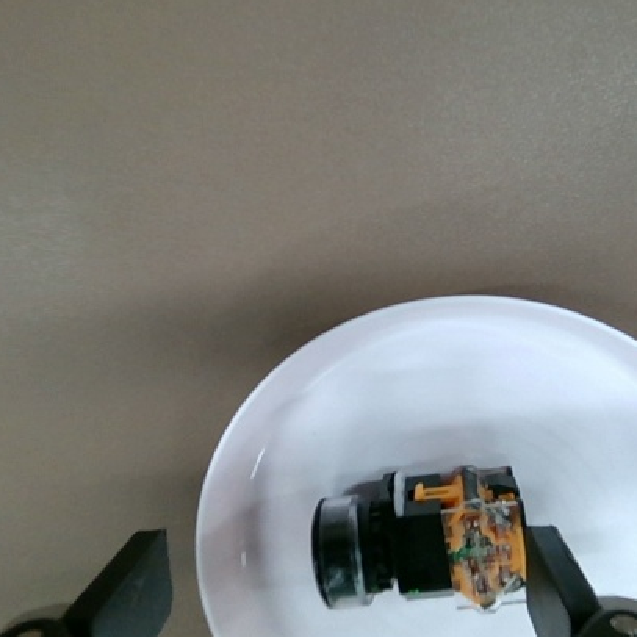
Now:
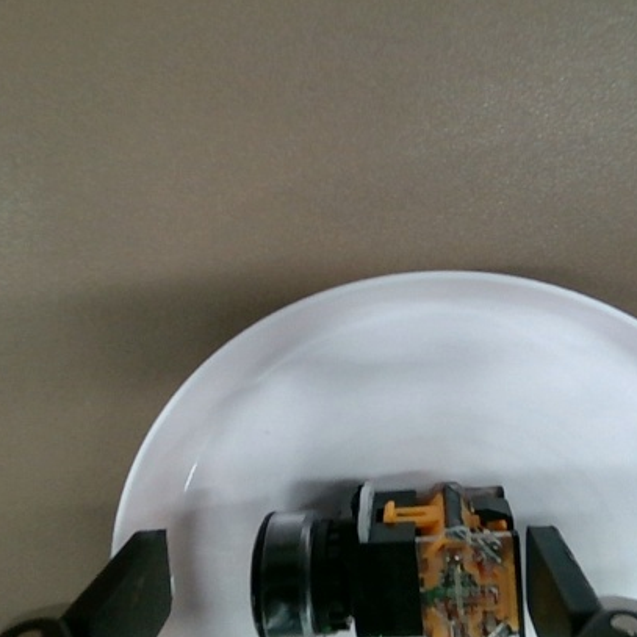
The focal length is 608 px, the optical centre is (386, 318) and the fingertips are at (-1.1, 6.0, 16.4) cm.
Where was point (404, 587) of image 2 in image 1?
[434, 551]
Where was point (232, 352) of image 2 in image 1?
[284, 371]
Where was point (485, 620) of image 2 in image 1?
[501, 573]
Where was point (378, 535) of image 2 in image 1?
[410, 510]
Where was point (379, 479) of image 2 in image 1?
[409, 466]
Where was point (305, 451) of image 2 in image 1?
[348, 446]
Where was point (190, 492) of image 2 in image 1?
[255, 485]
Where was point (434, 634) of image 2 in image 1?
[461, 587]
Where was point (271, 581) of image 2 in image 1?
[328, 552]
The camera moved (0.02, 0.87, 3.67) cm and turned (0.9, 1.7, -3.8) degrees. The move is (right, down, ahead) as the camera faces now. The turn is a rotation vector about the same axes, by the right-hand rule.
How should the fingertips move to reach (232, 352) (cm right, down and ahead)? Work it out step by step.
In image 1: (284, 371)
Lens distortion: small
With the camera's turn undone = (284, 371) rotated by (-0.9, -1.7, 3.8) degrees = (262, 373)
Disparity in x = 262 - 232 = 30 px
Pixels from centre = 262 - 386 = -124 px
Depth = (focal length * move right - pixels from centre * move ahead) / disparity = (608 * 0.02 - (-124) * 3.67) / 30 = (12.16 - (-455.08)) / 30 = 467.24 / 30 = 15.6 cm
Right of the camera = (x - centre x) * depth / focal length = (232 - 386) * 15.6 / 608 = -4.0 cm
Down from the camera = (y - centre y) * depth / focal length = (352 - 318) * 15.6 / 608 = 0.9 cm
From the fingertips = (right, down, depth) - fingertips = (-4.0, 0.9, 15.6) - (-1.1, 6.0, 16.4) = (-2.9, -5.1, -0.8) cm
Between the fingers? no
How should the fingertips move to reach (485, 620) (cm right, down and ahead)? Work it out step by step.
In image 1: (501, 573)
Lens distortion: small
With the camera's turn undone = (501, 573) rotated by (-0.9, -1.7, 3.8) degrees = (466, 590)
Disparity in y = 590 - 620 = -30 px
Pixels from centre = 590 - 318 = 272 px
Depth = (focal length * move down - pixels from centre * move ahead) / disparity = (608 * 0.87 - 272 * 3.67) / (-30) = (528.96 - 998.24) / (-30) = -469.28 / (-30) = 15.6 cm
Right of the camera = (x - centre x) * depth / focal length = (485 - 386) * 15.6 / 608 = 2.5 cm
Down from the camera = (y - centre y) * depth / focal length = (620 - 318) * 15.6 / 608 = 7.7 cm
From the fingertips = (right, down, depth) - fingertips = (2.5, 7.7, 15.6) - (-1.1, 6.0, 16.4) = (3.6, 1.7, -0.8) cm
Between the fingers? maybe
